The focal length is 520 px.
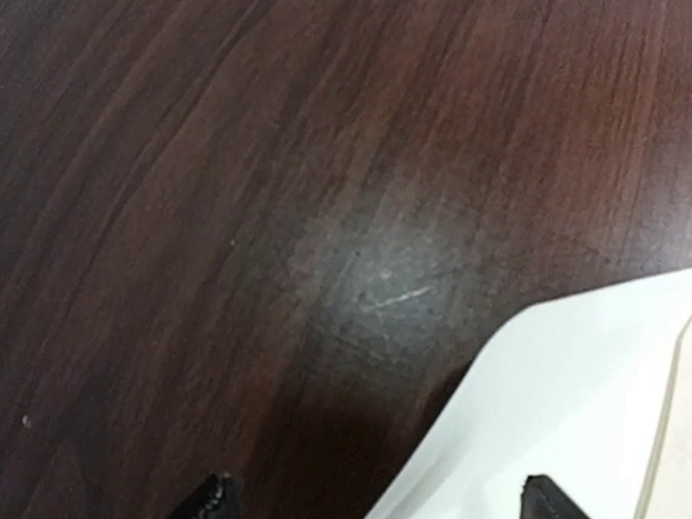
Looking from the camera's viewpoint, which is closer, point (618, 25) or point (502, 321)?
point (502, 321)

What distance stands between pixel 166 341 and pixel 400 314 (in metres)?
0.070

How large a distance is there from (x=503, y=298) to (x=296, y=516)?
89 mm

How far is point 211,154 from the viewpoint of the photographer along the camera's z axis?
6.37 inches

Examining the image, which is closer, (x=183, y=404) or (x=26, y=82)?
(x=183, y=404)

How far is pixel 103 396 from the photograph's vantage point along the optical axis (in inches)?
5.76

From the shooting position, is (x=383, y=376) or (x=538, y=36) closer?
(x=383, y=376)

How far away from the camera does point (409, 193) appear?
157 millimetres

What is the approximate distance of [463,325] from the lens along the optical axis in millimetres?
148

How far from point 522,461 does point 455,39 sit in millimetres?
141

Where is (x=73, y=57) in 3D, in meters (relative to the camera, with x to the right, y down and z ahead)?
(-0.108, -0.077, 0.173)

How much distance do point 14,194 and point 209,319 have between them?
0.091m

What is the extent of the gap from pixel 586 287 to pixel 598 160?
0.144 feet

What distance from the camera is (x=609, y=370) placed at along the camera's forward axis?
0.468 feet

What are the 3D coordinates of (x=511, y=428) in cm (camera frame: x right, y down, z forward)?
(4.8, 5.0, 14.0)

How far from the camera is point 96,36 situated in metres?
0.175

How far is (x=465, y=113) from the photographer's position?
162mm

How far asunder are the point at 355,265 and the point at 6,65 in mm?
168

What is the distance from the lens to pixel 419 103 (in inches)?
6.43

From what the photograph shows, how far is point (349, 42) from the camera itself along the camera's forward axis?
0.555 ft

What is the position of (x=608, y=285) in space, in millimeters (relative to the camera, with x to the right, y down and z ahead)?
(82, 9, 148)
